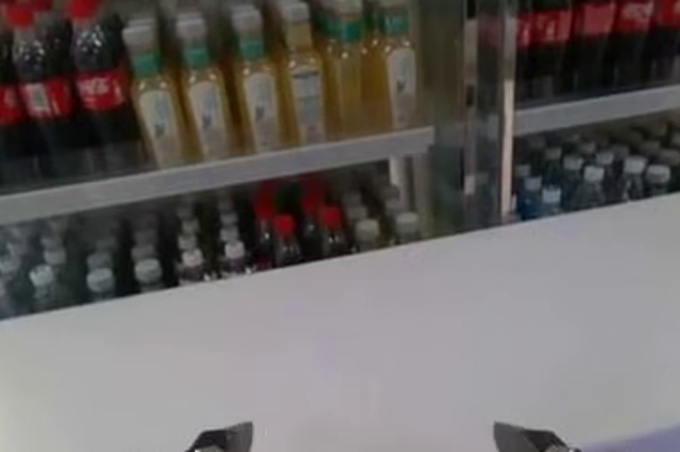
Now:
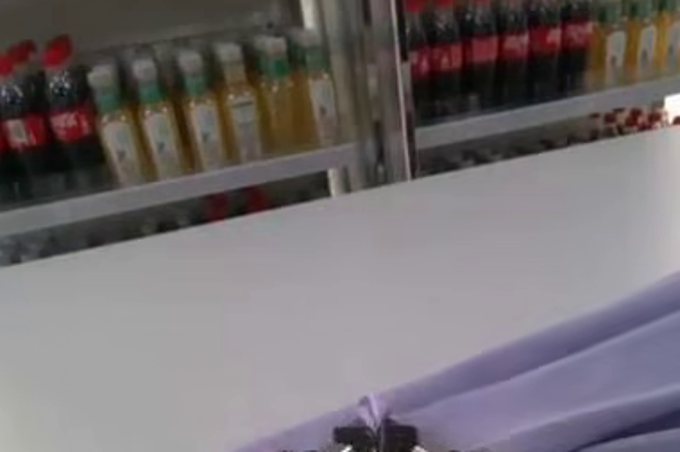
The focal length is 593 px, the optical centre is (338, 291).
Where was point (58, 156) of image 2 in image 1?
[85, 128]
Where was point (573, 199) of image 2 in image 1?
out of view
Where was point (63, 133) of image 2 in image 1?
[92, 101]
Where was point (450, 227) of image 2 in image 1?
[667, 319]
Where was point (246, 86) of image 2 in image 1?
[310, 52]
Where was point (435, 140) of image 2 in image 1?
[531, 126]
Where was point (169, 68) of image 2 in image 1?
[218, 26]
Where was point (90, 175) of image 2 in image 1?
[122, 153]
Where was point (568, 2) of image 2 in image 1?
out of view
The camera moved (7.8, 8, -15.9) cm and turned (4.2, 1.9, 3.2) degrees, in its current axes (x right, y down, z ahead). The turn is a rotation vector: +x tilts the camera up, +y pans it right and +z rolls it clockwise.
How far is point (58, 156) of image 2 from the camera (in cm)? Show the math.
Match in image 1: (85, 128)
Lens distortion: small
Corrected for the turn = (85, 128) rotated by (-4.2, -1.9, -3.2) degrees = (58, 187)
Shift in y = 187 - 156 = 31 px
Pixels from centre = 187 - 291 = -104 px
Depth = (focal length * move down - pixels from centre * move ahead) / shift = (593 * 8 - (-104) * (-15.9)) / 31 = (4744 - 1653.6) / 31 = 3090.4 / 31 = 99.7 cm
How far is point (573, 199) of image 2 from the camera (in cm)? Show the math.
Match in image 1: out of view, so can't triangulate
Depth by eye ~ 50.6 cm
